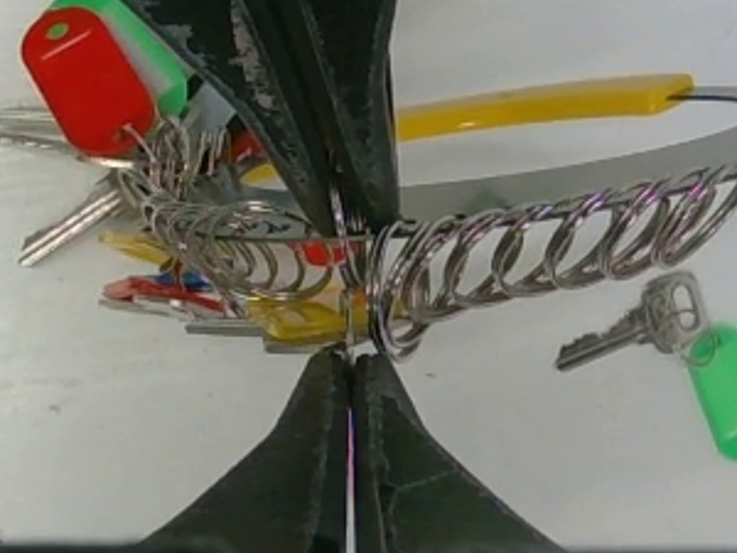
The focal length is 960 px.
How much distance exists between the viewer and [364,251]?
14.5 cm

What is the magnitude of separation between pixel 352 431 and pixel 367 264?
0.038 m

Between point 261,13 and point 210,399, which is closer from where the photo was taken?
point 261,13

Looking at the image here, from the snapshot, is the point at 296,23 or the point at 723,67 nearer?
the point at 296,23

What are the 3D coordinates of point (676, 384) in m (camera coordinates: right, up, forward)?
(0.099, -0.035, 0.308)

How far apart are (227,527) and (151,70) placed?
0.584ft

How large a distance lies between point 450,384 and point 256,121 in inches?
6.98

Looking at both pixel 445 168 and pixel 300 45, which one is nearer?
pixel 300 45

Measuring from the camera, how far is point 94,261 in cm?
25.9

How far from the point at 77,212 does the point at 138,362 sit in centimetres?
4.5

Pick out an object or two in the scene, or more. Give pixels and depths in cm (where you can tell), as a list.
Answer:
- keyring (612, 242)
- green-tagged key (698, 372): 30.7 cm

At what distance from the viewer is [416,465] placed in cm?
9.7

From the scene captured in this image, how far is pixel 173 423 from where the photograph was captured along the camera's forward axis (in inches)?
10.69

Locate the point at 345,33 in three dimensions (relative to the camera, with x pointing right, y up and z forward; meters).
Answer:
(-0.003, 0.028, 0.110)

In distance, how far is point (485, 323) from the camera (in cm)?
28.9

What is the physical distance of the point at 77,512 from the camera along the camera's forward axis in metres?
0.269

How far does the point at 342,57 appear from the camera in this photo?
11.4 centimetres

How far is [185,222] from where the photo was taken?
0.572 feet
